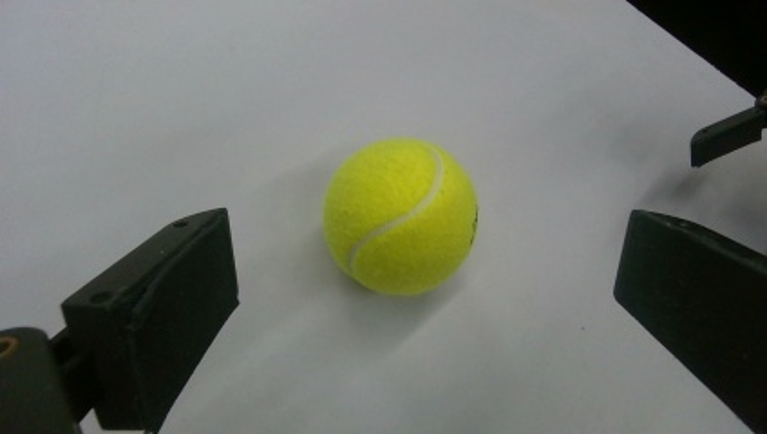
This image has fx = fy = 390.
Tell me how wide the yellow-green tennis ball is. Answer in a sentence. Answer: It measures about 0.060m.
